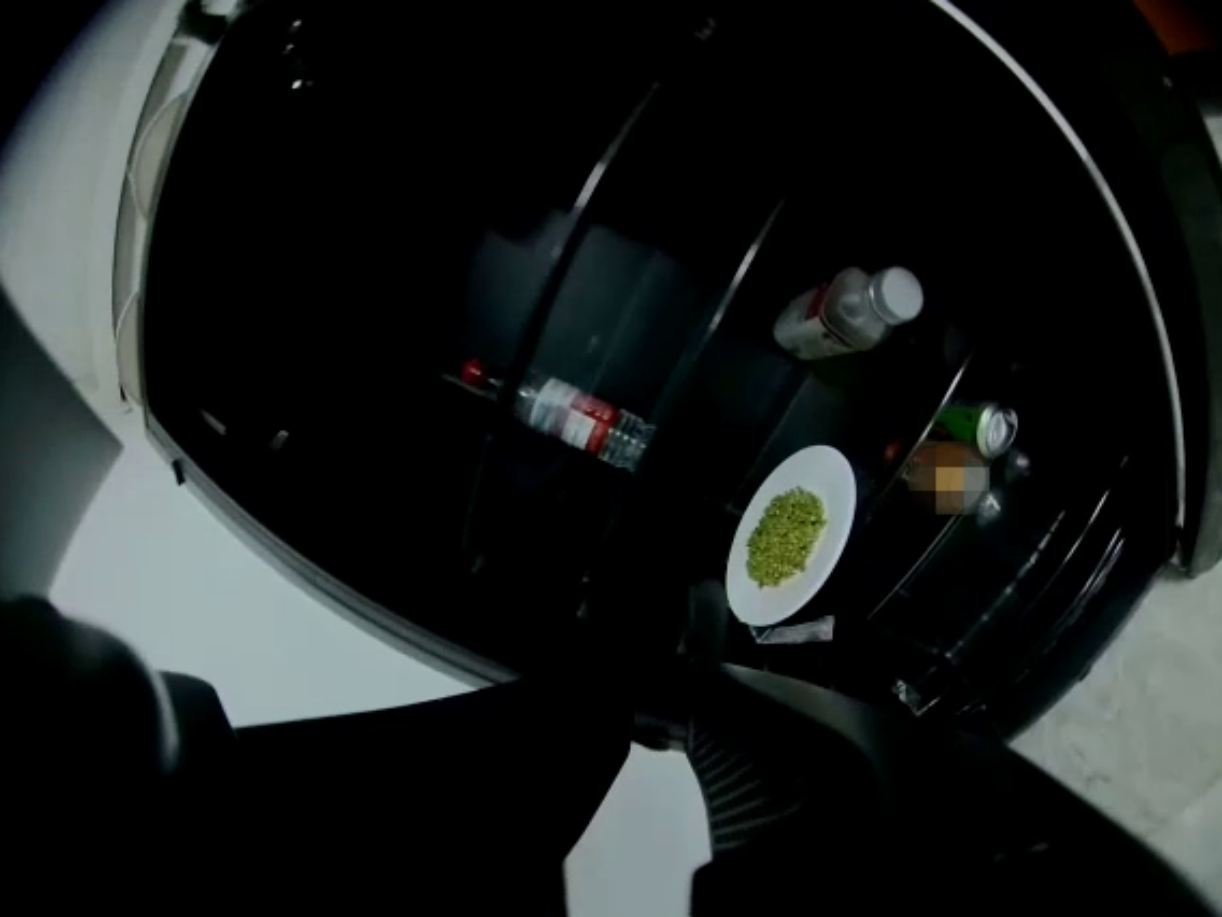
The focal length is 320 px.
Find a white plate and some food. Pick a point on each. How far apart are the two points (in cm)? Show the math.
White plate: at (820, 470), depth ≈ 23.6 cm
Food: at (788, 532), depth ≈ 24.5 cm
Difference across the image ≈ 5.4 cm
Depth difference = 24.5 − 23.6 = 0.9 cm
Distance = √(difference across the image² + depth difference²) = √(5.4² + 0.9²) = 5.5 cm
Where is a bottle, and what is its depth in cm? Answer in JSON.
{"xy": [850, 313], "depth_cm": 21.1}
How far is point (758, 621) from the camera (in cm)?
22.7
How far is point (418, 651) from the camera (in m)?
0.141
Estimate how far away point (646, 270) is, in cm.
32.3
